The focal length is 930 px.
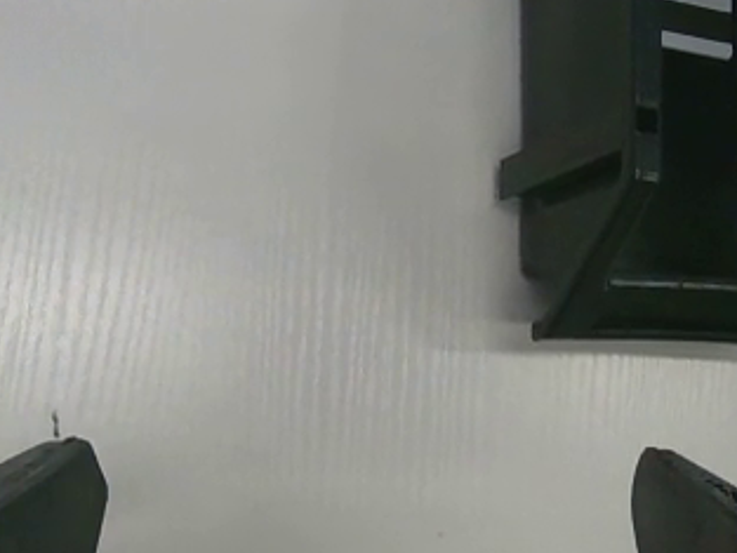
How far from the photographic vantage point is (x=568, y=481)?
0.317 metres

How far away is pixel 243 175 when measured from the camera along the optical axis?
29.2cm

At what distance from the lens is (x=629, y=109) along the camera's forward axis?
25.2 cm

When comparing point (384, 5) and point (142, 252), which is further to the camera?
point (384, 5)

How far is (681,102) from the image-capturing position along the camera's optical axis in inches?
13.79

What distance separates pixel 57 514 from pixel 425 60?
0.224m

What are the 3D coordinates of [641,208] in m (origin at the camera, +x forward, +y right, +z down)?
(0.256, 0.075, -0.019)

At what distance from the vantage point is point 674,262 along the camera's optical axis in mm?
342

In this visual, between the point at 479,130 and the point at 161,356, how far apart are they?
0.432 feet

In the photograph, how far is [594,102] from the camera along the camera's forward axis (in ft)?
0.896

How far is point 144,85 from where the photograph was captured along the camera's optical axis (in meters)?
0.285

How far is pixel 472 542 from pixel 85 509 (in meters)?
0.182

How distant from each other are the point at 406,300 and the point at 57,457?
18.0 cm

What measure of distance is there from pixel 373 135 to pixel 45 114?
10.0cm

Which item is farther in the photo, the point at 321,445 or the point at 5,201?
the point at 321,445

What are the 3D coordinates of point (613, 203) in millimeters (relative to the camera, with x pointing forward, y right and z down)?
(256, 67, -20)

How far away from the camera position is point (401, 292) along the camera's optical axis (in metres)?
0.304

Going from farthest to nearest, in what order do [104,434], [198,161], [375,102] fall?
[375,102]
[198,161]
[104,434]

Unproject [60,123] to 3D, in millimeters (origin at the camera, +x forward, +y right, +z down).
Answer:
(275, -89, -44)

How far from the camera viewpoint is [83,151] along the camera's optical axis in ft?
0.904

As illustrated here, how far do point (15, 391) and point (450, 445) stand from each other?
0.442 ft

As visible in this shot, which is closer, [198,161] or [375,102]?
[198,161]

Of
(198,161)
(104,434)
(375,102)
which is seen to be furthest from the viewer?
(375,102)
